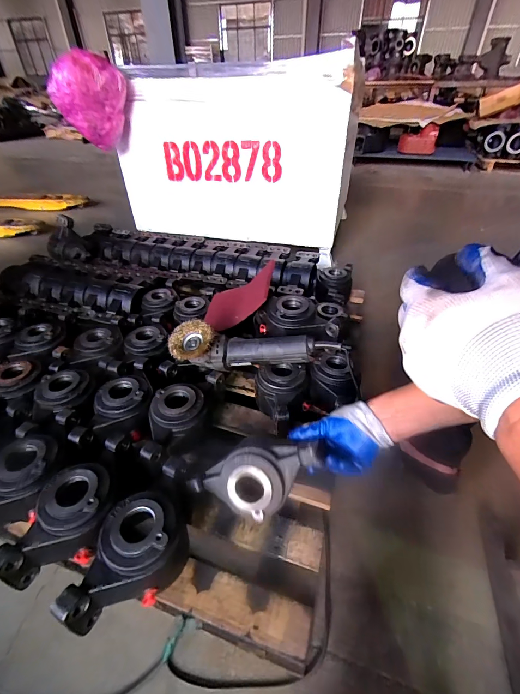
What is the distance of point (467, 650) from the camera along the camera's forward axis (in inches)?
18.98

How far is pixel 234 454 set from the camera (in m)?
0.51

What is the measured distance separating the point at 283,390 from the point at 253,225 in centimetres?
109.5

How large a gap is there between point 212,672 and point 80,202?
257.7cm

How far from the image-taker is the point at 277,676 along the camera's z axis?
0.47 metres

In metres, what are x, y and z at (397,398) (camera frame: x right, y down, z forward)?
(0.205, 0.077, 0.479)

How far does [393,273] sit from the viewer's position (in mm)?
1422

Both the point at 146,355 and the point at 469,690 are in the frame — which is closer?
the point at 469,690

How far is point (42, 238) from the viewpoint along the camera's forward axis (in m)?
1.84

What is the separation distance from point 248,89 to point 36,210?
5.832 ft

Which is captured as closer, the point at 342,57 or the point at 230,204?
the point at 342,57

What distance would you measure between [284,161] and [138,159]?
640 millimetres

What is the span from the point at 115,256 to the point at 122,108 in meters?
0.60

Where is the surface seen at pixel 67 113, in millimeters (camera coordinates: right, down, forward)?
(-711, -862, 1185)

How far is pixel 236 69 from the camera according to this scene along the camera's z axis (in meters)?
1.14

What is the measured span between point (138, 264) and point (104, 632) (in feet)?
3.43

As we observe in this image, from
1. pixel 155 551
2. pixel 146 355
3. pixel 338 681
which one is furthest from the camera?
pixel 146 355

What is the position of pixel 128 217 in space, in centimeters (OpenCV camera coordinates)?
(-92.1, -90.9, 225.6)

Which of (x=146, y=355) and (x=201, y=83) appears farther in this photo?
(x=201, y=83)

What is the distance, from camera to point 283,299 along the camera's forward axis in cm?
72.3

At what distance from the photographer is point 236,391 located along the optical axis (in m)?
0.78

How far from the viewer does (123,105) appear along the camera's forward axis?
1.26m

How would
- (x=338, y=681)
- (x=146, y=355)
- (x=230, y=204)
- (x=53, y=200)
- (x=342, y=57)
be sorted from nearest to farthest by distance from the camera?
(x=338, y=681) < (x=146, y=355) < (x=342, y=57) < (x=230, y=204) < (x=53, y=200)
